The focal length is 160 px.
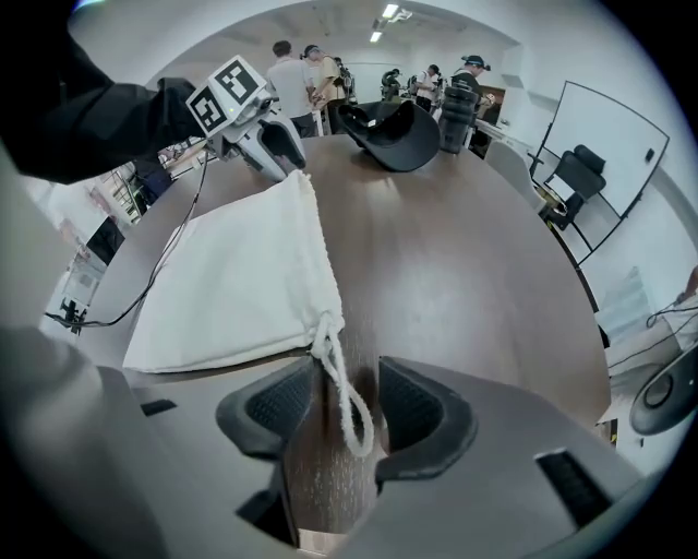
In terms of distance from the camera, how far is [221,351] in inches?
4.48

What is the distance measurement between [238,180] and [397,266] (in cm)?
41.9

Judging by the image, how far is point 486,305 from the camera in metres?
0.133

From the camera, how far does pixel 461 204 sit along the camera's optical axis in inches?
8.72

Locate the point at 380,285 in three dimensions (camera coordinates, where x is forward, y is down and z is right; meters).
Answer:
(0.154, 0.009, 0.031)

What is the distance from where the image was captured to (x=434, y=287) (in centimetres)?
14.9

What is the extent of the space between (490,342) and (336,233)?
0.198 metres

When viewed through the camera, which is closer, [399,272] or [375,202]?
[399,272]

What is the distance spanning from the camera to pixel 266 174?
0.717 ft

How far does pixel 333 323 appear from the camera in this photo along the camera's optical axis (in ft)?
0.409

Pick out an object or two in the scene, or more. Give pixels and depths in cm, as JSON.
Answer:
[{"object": "bag", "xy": [239, 273], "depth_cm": 14.9}]

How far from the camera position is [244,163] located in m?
0.395

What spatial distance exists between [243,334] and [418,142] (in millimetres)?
415

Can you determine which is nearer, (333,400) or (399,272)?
(333,400)

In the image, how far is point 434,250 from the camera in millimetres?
173

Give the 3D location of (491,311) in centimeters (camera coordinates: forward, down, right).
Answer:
(12.9, 3.5, 14.1)

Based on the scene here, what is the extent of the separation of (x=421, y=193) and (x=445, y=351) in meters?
0.232

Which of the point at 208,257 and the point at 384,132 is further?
the point at 384,132
